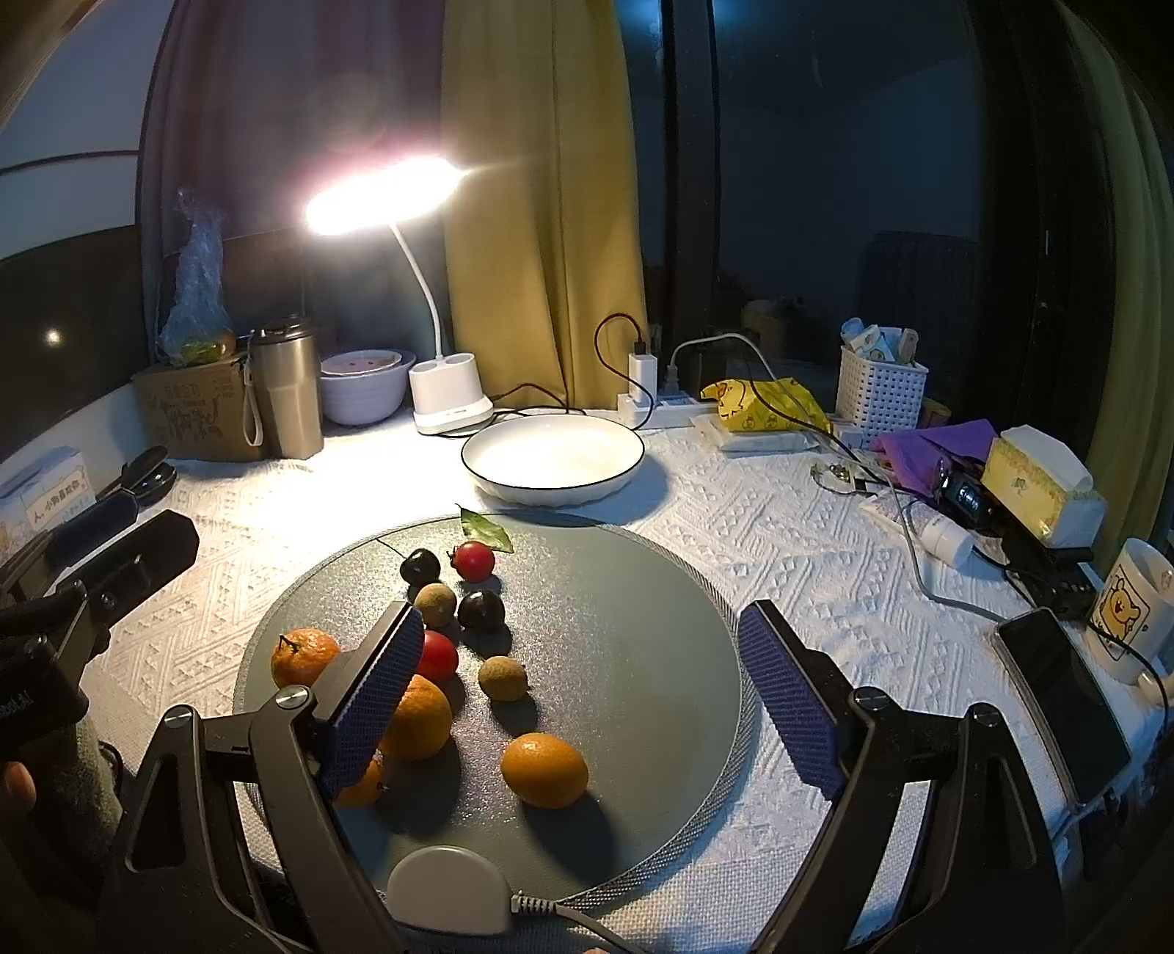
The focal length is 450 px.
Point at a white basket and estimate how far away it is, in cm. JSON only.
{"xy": [878, 395], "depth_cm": 45.2}
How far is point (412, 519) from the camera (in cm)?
37.4
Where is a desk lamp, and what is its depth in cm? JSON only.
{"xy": [450, 398], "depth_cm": 57.3}
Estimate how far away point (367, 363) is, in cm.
59.1
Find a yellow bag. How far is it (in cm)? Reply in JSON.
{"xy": [739, 409], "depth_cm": 48.2}
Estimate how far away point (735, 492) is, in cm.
41.4
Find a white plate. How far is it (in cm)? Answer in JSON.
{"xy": [540, 459], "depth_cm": 46.7}
